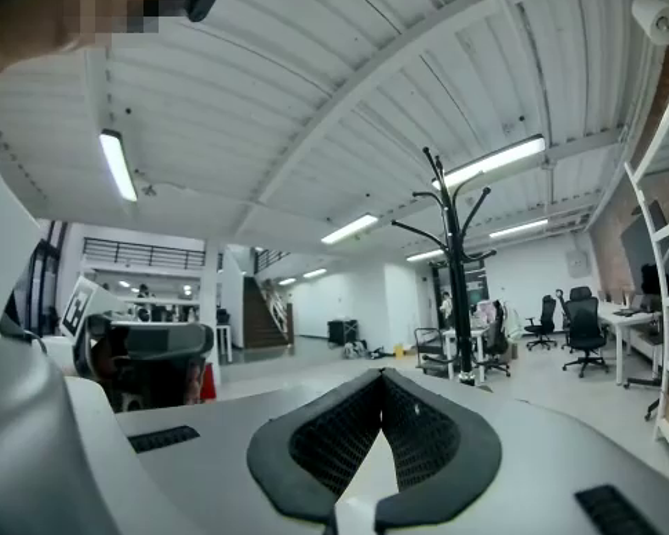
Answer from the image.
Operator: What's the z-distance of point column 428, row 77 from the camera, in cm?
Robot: Close to 117.8 cm.
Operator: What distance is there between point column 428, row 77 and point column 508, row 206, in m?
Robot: I get 3.175 m.
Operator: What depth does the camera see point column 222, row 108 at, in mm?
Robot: It's about 1534 mm away.
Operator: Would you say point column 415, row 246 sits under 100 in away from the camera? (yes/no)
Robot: no
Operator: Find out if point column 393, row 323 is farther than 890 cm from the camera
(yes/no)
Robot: no
